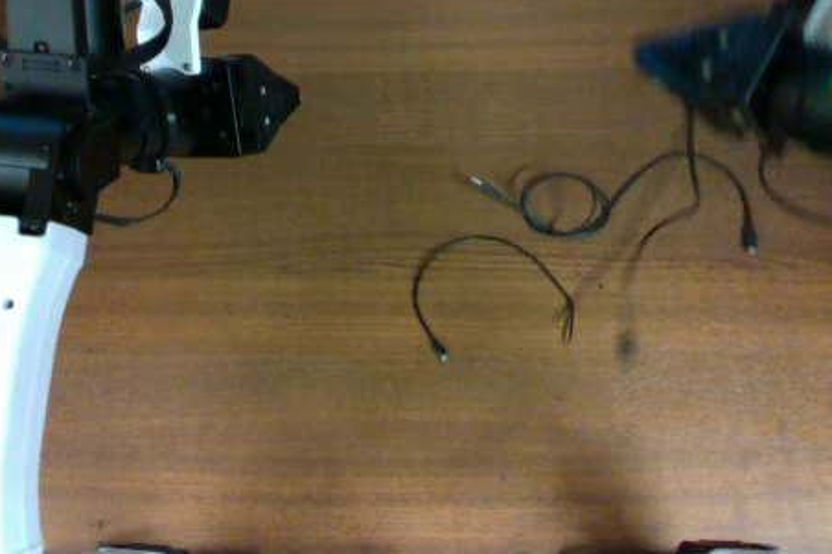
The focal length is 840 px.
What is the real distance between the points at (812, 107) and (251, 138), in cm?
34.3
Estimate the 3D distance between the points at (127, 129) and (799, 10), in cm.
38.6
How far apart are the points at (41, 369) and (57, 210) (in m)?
0.082
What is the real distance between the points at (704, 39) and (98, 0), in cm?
36.2
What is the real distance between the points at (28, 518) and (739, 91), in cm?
43.1
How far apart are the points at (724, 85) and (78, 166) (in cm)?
34.8
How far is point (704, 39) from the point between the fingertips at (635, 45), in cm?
4.3
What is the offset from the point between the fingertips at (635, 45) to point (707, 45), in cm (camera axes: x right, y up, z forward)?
3.9, -0.4, -1.8
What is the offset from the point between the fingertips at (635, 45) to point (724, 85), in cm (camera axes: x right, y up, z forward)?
2.3, -4.1, -8.3
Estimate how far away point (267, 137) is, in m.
0.592
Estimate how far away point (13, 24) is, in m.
0.452
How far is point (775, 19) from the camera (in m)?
0.452
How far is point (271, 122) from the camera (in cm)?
60.0
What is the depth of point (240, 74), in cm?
55.0
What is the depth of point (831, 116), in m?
0.454
